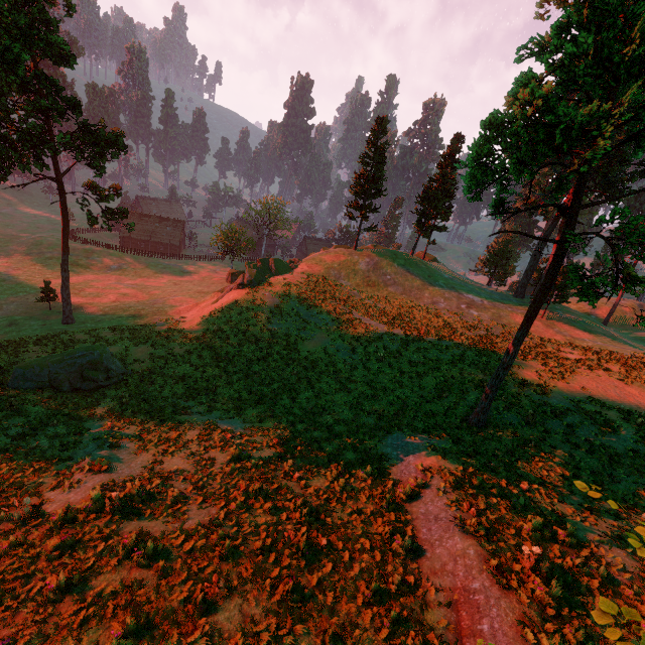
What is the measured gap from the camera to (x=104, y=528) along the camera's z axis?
8914mm

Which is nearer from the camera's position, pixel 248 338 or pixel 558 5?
pixel 558 5

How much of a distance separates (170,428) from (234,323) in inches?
597

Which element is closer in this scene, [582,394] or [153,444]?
[153,444]

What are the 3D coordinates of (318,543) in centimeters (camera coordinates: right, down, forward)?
(-10, 638, 930)

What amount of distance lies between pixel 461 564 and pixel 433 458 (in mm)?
5519

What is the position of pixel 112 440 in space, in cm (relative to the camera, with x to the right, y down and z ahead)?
(-939, 529, 1441)

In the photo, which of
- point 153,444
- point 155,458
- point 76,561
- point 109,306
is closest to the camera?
point 76,561

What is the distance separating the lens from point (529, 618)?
6957mm

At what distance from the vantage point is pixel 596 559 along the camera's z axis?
30.5 feet

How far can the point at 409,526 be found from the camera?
10500 millimetres

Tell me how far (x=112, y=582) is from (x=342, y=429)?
11.6 meters

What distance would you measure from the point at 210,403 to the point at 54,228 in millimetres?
77145

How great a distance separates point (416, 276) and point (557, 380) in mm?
23260

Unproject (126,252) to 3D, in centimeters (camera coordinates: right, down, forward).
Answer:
(-3789, -1354, 6234)

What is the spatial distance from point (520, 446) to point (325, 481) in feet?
34.4

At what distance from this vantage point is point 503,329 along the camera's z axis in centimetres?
3384

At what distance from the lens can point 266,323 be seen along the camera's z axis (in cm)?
3006

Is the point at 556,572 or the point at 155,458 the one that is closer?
the point at 556,572

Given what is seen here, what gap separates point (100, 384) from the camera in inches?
874

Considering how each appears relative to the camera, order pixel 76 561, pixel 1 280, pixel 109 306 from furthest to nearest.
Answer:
pixel 1 280, pixel 109 306, pixel 76 561

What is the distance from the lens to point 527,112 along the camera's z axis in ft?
32.2

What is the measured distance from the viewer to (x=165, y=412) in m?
18.4
